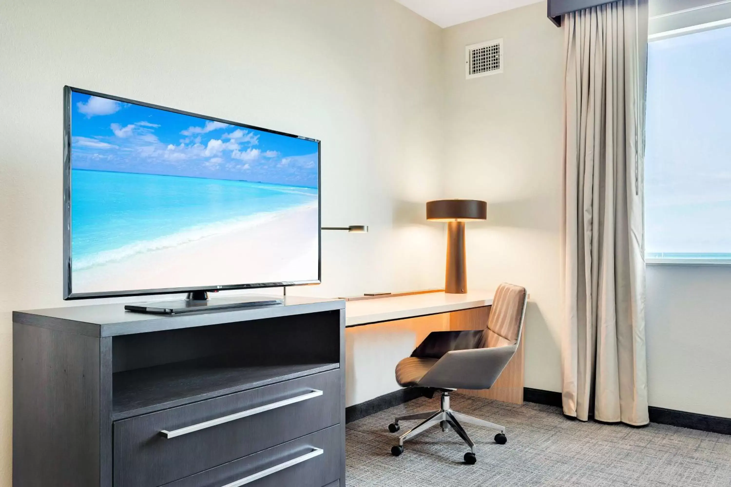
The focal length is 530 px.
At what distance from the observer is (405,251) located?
3.56 meters

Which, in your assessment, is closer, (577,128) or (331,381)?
(331,381)

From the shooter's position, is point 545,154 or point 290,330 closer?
point 290,330

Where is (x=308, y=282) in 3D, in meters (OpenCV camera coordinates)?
(-0.23, 0.16, 2.13)

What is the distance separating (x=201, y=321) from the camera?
1528 millimetres

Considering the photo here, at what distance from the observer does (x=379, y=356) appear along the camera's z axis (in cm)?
332

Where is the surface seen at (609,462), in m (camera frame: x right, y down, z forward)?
(1.16, 1.04, 2.52)

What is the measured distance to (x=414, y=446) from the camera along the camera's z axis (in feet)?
8.96

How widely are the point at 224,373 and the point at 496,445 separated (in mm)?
1622

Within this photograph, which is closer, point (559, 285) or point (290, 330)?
point (290, 330)

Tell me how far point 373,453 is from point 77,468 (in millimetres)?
1569

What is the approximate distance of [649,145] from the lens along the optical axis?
124 inches

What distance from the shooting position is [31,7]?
179 cm

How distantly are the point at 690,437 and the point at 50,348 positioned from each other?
10.0 feet

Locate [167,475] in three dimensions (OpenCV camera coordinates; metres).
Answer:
(-0.54, 0.63, 1.44)

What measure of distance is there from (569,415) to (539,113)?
194 centimetres

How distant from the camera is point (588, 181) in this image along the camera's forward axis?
317cm

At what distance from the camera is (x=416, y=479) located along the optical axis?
7.67ft

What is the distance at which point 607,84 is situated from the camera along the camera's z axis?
3.12m

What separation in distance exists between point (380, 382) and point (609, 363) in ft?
4.46

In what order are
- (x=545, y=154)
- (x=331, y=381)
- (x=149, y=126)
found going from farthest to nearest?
(x=545, y=154) → (x=331, y=381) → (x=149, y=126)

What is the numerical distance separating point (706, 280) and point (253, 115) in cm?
260

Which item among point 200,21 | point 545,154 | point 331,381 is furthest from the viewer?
point 545,154
